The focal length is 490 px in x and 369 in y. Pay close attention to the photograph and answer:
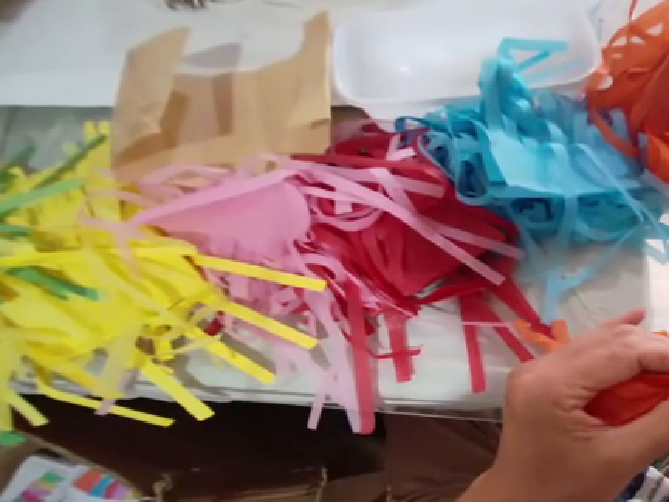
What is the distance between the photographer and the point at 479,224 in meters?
0.35

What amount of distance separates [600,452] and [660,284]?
0.23 metres

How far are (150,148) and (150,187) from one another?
0.191 ft

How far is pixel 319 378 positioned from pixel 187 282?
5.28 inches

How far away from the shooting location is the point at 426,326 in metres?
0.36

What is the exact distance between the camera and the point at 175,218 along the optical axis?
42.7 cm

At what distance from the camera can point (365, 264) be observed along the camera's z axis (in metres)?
0.35

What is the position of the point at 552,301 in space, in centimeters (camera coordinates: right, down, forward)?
(14.4, 4.1, 32.0)

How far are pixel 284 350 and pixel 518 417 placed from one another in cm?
23.6

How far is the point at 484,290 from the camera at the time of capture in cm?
34.8

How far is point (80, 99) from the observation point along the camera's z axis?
0.61 meters

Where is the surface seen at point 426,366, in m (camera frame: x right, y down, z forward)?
(0.058, 0.105, 0.342)

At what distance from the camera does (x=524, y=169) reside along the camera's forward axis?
32.4cm

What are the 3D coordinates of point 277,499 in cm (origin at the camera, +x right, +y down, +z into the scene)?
(-7.7, 38.4, 58.9)

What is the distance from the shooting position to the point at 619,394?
16.2 cm

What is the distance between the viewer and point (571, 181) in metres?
0.33
